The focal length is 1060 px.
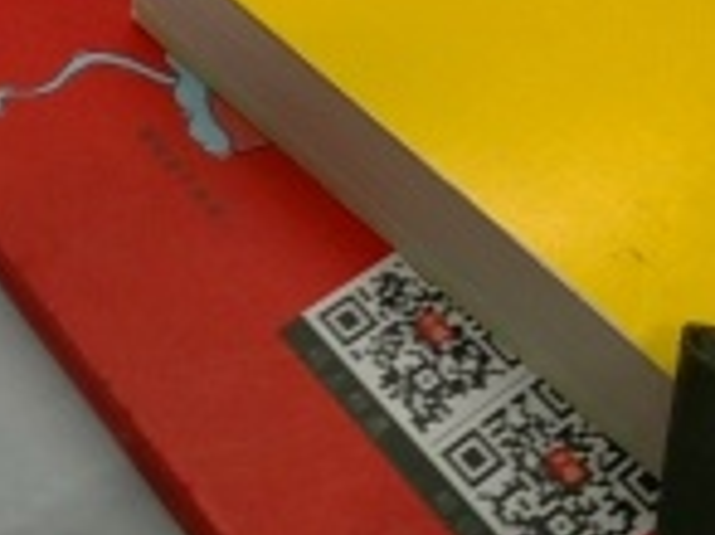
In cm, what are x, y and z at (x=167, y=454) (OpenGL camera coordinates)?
(-2.1, -2.0, -11.2)

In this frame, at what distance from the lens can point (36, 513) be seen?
11.7 centimetres

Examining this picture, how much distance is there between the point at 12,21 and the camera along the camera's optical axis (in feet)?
0.463

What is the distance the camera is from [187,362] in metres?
0.117

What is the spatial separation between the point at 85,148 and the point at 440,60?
0.045 metres

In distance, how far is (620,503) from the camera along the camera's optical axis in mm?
115

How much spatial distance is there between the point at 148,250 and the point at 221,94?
2.5cm

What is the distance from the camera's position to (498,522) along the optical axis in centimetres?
11.2

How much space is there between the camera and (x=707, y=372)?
0.087m

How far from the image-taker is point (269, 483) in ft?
0.365

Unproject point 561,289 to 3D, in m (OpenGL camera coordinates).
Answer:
(0.020, -0.002, -0.111)

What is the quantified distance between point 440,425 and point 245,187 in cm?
3.8

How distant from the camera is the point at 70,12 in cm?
14.3

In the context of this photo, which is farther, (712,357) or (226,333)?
(226,333)

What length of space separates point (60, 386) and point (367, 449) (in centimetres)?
4.0

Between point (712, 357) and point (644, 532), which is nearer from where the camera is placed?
point (712, 357)

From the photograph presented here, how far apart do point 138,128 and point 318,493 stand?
0.174ft

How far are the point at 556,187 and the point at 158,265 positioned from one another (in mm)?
46

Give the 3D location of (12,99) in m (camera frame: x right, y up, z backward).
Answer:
(-0.045, 0.022, -0.134)

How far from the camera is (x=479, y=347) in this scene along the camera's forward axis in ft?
0.401
